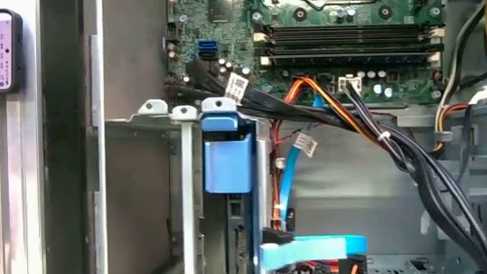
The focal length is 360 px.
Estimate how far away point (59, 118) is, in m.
0.167
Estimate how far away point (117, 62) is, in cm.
22.6
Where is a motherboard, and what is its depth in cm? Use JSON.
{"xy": [336, 5], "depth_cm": 31.7}
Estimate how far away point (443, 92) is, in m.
0.311
